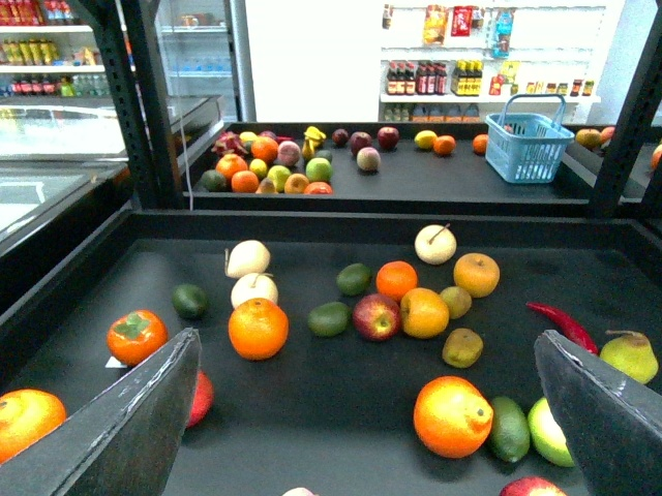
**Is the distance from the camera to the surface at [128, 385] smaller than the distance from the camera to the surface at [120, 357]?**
yes

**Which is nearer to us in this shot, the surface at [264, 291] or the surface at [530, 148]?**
surface at [264, 291]

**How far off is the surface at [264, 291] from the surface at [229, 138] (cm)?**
100.0

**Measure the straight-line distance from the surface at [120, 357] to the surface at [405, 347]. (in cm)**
45.3

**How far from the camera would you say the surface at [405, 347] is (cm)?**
69.3

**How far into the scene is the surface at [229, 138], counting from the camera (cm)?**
155.7

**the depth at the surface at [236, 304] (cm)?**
73.7

